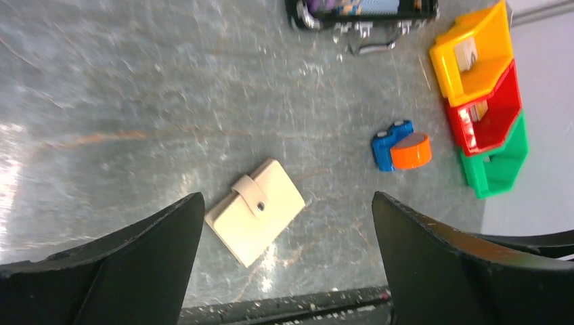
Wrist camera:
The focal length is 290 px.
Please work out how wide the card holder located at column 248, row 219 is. ~10.3 centimeters
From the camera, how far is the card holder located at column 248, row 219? ~31.4 centimeters
